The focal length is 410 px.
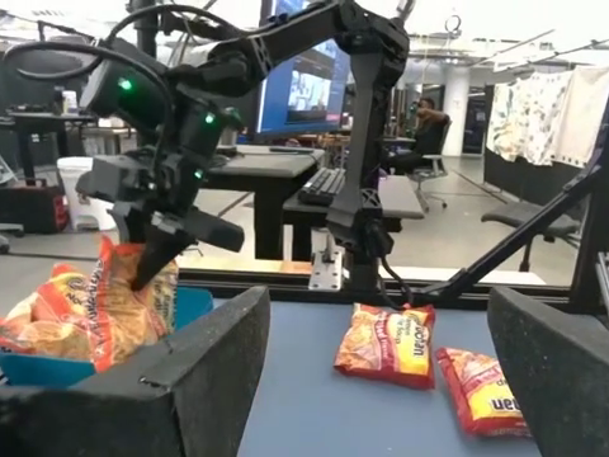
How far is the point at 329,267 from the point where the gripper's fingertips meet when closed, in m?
0.631

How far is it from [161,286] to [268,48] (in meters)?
0.284

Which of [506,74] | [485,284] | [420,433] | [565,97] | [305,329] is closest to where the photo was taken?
[420,433]

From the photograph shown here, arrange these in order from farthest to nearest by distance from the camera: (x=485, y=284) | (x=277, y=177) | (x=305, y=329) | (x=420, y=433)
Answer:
(x=277, y=177), (x=485, y=284), (x=305, y=329), (x=420, y=433)

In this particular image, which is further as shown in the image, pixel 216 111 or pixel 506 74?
pixel 506 74

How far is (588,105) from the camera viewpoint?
121.13 inches

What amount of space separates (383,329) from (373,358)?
0.143 feet

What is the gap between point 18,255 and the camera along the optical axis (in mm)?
3094

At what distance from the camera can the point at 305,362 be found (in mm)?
494

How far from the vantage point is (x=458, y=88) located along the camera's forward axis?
4230 mm

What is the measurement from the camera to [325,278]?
0.687 meters

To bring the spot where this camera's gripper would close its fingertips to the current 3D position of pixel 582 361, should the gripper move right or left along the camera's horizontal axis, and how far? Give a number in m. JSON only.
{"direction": "right", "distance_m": 0.028}

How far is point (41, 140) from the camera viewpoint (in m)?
3.735

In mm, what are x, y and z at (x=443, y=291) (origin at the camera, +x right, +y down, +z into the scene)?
(218, 99, 626)

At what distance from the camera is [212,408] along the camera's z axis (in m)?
0.075

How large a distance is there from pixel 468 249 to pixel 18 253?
332.5cm

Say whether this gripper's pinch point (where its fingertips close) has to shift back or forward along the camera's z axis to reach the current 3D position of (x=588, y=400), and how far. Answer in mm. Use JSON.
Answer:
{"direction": "back", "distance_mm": 42}

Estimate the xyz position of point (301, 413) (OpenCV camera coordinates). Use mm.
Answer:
(-3, 185, 411)

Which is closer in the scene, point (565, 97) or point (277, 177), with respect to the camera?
point (277, 177)

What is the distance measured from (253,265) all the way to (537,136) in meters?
3.529

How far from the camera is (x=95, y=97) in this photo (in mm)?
387

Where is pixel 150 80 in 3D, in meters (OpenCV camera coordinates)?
(-0.144, -0.139, 0.402)

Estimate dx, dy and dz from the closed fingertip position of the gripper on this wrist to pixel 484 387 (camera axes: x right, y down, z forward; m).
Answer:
(0.155, 0.136, 0.277)

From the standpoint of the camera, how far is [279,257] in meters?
1.099

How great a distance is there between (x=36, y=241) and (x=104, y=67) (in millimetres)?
3566

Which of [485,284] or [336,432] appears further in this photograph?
[485,284]

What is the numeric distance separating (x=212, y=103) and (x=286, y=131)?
0.594m
